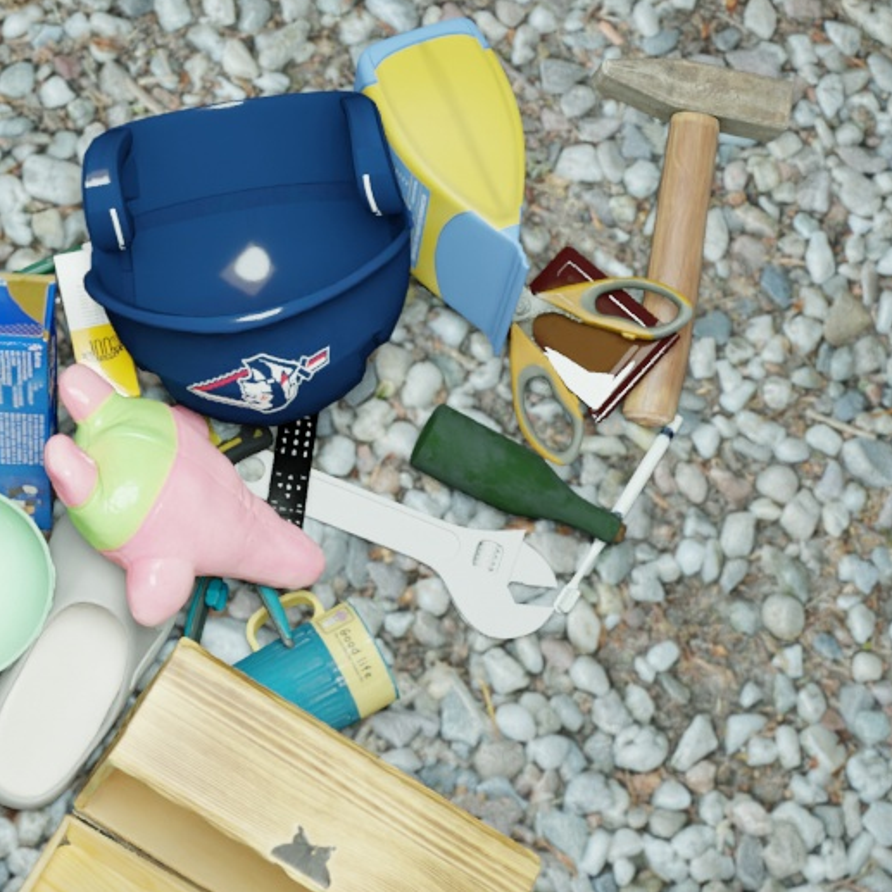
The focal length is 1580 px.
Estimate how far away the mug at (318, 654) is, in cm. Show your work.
Edge pixels: (253, 614), (395, 700)
Physical size across the line of sight ≈ 12.4 cm
Apparent size = √((395 - 253)² + (700 - 614)²) = 166 px
Distance = focal length × physical size / apparent size = 1580 × 12.4 / 166 = 118.0 cm
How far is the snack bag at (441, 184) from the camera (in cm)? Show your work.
Edge pixels: (407, 31), (500, 350)
Physical size across the line of sight ≈ 24.6 cm
Apparent size = √((500 - 407)² + (350 - 31)²) = 332 px
Distance = focal length × physical size / apparent size = 1580 × 24.6 / 332 = 117.1 cm
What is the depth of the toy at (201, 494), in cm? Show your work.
Edge pixels: (72, 363), (272, 586)
Physical size across the line of sight ≈ 21.1 cm
Apparent size = √((272 - 72)² + (586 - 363)²) = 300 px
Distance = focal length × physical size / apparent size = 1580 × 21.1 / 300 = 111.1 cm
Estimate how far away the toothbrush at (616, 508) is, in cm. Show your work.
Edge pixels: (678, 415), (557, 614)
Physical size across the line of sight ≈ 18.3 cm
Apparent size = √((678 - 557)² + (614 - 415)²) = 233 px
Distance = focal length × physical size / apparent size = 1580 × 18.3 / 233 = 124.1 cm
